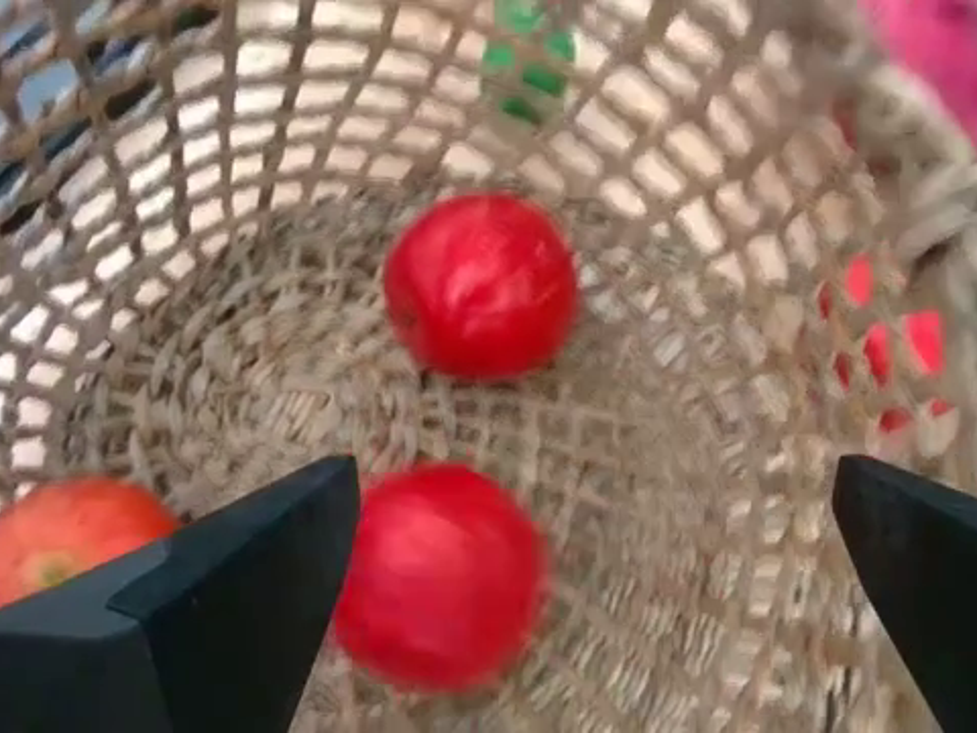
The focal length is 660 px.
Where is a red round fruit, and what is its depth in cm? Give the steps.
Position in the image: (479, 275)
Edge pixels: (385, 287), (575, 287)
Apparent span = 575 - 385 = 190 px
Physical span: about 7.6 cm
Depth = focal length * physical span / apparent span = 660 * 7.6 / 190 = 26.4 cm
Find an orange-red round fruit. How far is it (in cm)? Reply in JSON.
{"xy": [86, 520], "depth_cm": 22.8}
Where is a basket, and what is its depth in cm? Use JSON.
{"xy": [167, 161], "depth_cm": 27.7}
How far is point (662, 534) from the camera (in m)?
0.298
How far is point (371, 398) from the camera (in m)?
0.301
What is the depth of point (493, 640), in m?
0.209
